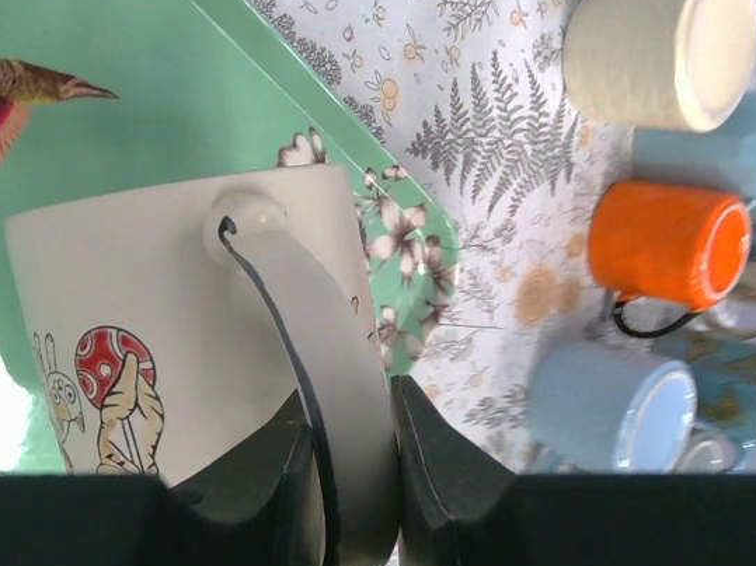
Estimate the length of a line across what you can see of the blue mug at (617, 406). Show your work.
Physical size ≈ 12.0 cm
Edges: (528, 406), (694, 406)
Apparent size = 694 − 528 = 166 px
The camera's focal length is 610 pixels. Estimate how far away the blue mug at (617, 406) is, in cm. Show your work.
Depth = focal length × physical size / apparent size = 610 × 12.0 / 166 = 44.1 cm
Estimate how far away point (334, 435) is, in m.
0.106
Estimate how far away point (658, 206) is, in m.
0.435
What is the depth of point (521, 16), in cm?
37.0
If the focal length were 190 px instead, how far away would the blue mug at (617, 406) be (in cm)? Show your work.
Depth = focal length × physical size / apparent size = 190 × 12.0 / 166 = 13.7 cm
